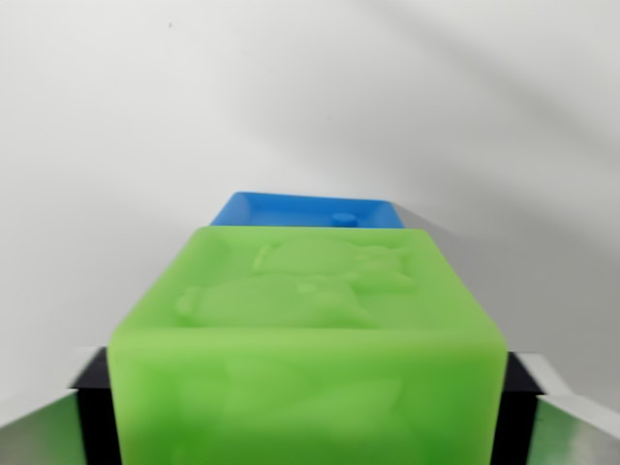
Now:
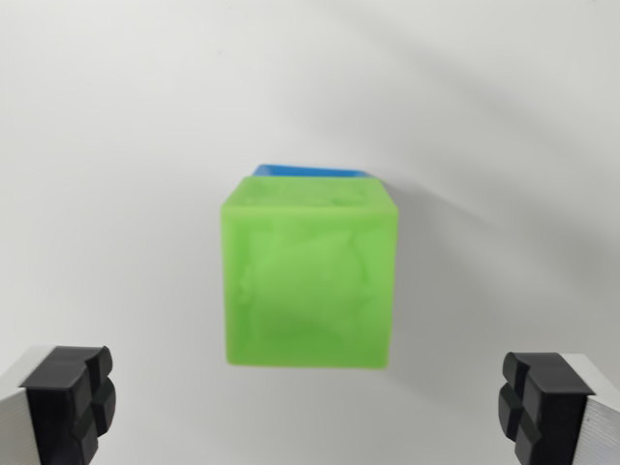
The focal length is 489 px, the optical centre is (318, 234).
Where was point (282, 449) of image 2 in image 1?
out of view
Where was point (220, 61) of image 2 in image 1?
[171, 37]
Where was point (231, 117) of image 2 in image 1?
[190, 124]
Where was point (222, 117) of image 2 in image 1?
[176, 124]
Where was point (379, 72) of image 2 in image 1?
[416, 54]
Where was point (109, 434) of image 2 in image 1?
out of view
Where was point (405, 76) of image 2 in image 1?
[457, 60]
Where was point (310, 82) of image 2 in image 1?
[310, 71]
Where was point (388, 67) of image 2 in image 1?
[432, 47]
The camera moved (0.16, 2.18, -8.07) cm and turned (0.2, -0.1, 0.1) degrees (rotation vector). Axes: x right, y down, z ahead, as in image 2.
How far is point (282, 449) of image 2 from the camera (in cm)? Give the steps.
Match in image 1: out of view, so can't triangulate
Estimated depth: about 29.0 cm
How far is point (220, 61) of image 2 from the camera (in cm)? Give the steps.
Match in image 1: (171, 37)
Lens distortion: small
Without the rotation = (171, 37) rotated by (-0.2, 0.1, -0.1) degrees = (172, 39)
Parallax in x = 172 - 220 = -48 px
Pixels from centre = 172 - 318 = -146 px
Depth = (focal length * move right - pixels from centre * move ahead) / parallax = (489 * 0.16 - (-146) * (-8.07)) / (-48) = (78.24 - 1178.22) / (-48) = -1099.98 / (-48) = 22.9 cm
